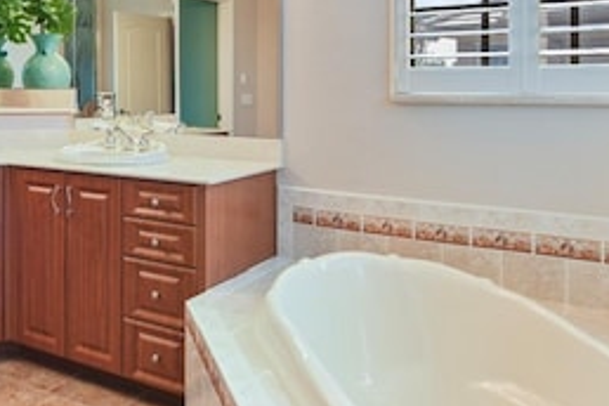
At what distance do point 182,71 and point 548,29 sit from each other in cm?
153

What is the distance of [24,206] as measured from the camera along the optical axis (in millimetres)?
2736

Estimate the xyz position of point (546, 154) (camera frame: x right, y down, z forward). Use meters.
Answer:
(0.80, -0.18, 2.38)

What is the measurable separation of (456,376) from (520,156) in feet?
2.55

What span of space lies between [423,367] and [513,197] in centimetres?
67

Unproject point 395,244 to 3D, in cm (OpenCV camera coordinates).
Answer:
(32, 14, 263)

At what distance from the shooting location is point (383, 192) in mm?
2637

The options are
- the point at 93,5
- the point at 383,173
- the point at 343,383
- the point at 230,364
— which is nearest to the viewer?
the point at 230,364

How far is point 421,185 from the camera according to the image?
2.57m

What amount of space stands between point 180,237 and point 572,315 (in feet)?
4.28

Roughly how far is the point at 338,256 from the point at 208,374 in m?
0.71

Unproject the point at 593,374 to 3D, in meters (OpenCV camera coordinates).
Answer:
(0.71, 0.42, 1.86)

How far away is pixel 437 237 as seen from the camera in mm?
2558

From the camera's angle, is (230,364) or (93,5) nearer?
(230,364)

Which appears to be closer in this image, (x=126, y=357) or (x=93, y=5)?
(x=126, y=357)

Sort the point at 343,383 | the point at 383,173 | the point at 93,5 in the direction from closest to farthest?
the point at 343,383
the point at 383,173
the point at 93,5

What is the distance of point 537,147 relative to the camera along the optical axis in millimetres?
2384

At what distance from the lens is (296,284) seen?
7.22ft

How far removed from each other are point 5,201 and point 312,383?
6.00 ft

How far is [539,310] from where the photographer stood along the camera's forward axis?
2.07 metres

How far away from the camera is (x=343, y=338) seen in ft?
7.45

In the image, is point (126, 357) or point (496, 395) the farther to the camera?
point (126, 357)

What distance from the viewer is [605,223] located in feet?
7.63
